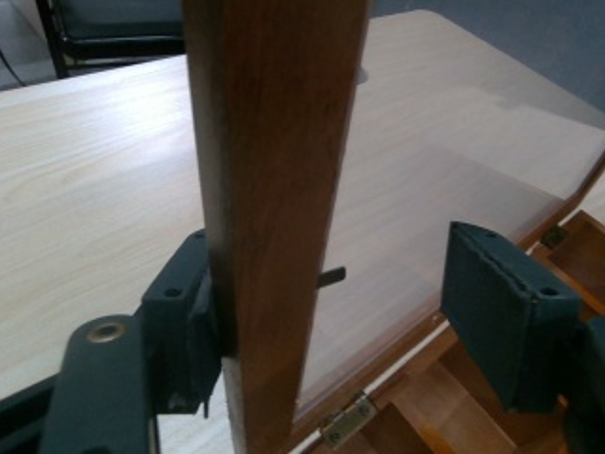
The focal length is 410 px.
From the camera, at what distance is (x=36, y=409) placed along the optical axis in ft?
0.202

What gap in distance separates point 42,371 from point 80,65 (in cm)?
88.5

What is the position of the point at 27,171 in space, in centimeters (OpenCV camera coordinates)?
(-18.3, -3.7, 27.1)

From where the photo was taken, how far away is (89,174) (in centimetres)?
27.8

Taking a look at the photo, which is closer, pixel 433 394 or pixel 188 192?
pixel 433 394

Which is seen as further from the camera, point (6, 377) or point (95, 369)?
point (6, 377)

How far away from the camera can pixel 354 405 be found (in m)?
0.162

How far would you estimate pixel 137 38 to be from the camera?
0.839m

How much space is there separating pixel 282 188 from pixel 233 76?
0.017 m

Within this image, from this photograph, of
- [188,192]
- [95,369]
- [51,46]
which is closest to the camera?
[95,369]

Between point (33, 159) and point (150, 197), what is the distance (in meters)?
0.086

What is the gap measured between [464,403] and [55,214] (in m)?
0.265

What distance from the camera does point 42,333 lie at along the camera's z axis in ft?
0.679

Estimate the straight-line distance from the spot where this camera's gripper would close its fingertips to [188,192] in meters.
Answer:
0.195

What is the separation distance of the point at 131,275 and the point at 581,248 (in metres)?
0.285

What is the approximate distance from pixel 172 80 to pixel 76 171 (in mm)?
132

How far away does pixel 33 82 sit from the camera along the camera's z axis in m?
1.232

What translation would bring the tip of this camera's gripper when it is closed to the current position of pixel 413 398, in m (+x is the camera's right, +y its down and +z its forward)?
(0.050, 0.085, 0.107)

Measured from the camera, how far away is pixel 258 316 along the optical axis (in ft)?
0.235

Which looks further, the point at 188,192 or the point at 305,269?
the point at 188,192

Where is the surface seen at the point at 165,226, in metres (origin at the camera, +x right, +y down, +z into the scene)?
(-0.088, -0.001, 0.263)

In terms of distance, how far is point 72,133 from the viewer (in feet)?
0.985

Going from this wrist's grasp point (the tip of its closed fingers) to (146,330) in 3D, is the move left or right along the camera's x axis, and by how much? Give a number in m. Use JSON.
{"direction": "left", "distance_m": 0.036}

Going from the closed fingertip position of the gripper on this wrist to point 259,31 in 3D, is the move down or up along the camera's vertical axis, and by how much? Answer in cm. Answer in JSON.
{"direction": "up", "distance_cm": 2.7}

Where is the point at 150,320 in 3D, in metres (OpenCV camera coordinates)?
(-0.026, 0.016, 0.071)

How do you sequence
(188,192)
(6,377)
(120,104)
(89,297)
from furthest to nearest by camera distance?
1. (120,104)
2. (188,192)
3. (89,297)
4. (6,377)

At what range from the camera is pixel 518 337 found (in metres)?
0.067
